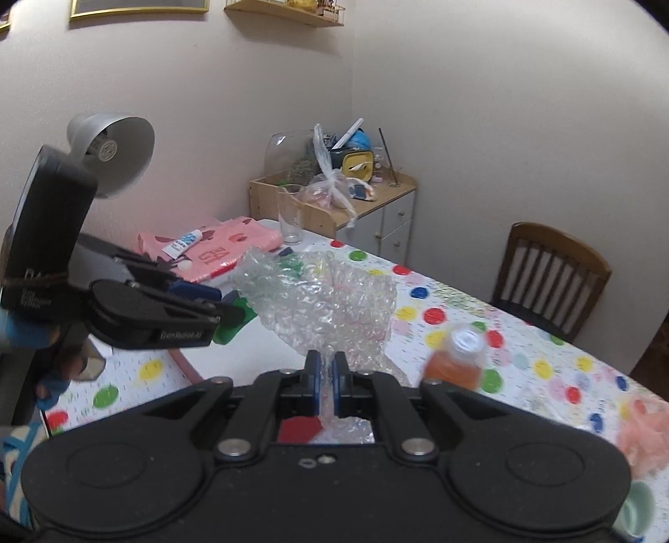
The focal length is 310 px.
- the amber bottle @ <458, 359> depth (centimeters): 26
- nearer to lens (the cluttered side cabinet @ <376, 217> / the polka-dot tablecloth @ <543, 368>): polka-dot tablecloth
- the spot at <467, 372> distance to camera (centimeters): 26
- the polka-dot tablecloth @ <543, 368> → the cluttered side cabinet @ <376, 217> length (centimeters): 70
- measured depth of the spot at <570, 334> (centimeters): 95
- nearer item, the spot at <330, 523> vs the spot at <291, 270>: spot at <330, 523>
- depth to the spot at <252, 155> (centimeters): 91
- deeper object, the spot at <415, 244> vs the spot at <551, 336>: spot at <415, 244>
